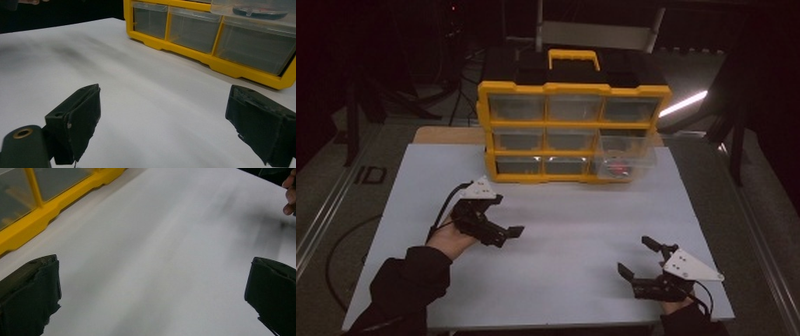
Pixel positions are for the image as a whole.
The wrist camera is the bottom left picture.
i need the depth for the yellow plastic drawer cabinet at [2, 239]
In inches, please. Approximately 8.0 inches
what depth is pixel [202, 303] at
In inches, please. Approximately 9.2 inches
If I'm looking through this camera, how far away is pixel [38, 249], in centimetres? Approximately 23.3 centimetres
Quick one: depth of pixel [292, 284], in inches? Approximately 2.7 inches
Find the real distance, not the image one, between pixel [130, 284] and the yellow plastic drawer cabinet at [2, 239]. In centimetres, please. Approximately 15.6 centimetres
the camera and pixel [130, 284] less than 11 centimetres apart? No
